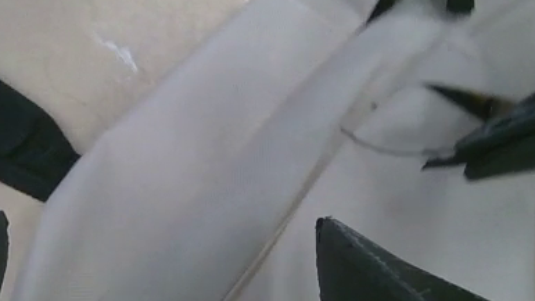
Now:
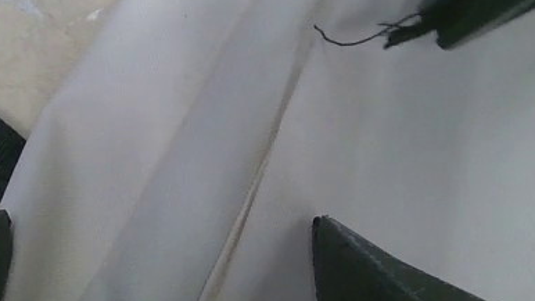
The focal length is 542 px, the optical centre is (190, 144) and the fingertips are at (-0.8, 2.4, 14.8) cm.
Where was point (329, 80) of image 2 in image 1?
[351, 176]
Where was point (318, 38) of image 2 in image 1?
[345, 139]
